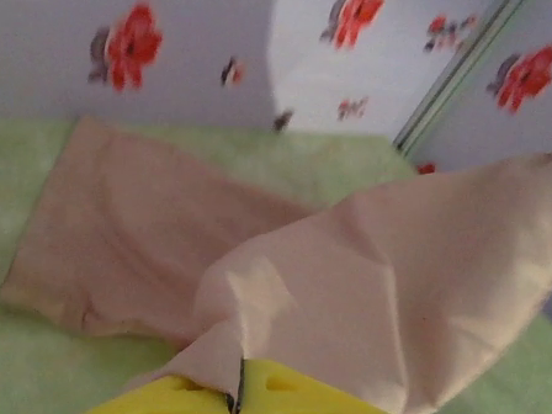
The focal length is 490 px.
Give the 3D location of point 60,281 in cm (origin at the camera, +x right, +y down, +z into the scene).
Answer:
(-20.3, 7.0, 43.9)

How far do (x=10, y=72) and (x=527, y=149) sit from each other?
78.0 cm

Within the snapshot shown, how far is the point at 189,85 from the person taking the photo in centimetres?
66.0

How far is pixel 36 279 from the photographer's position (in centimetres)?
43.0

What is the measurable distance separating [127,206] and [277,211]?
0.201 metres

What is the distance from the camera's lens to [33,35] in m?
0.510

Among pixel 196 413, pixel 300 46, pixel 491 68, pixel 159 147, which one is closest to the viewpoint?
pixel 196 413

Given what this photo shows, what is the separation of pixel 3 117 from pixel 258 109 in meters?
0.365

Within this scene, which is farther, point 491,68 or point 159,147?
point 491,68

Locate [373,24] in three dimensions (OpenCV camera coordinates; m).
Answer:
(0.146, -0.276, 0.742)

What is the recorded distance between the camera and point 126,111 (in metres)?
0.640

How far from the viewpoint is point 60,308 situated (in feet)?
1.380

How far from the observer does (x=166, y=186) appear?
597 millimetres

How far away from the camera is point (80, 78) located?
0.574 metres

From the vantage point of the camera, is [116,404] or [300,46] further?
[300,46]

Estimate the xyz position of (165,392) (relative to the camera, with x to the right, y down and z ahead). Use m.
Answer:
(-0.017, 0.029, 0.075)

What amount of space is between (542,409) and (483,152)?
1.465ft

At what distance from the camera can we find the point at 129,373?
40.7 centimetres

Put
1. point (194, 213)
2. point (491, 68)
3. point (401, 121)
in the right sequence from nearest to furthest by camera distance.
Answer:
point (194, 213)
point (491, 68)
point (401, 121)

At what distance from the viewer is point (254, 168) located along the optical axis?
70.6 cm

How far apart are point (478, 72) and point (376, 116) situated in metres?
0.189

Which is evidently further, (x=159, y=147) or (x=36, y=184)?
(x=159, y=147)

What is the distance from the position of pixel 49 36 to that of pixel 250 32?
0.845 ft
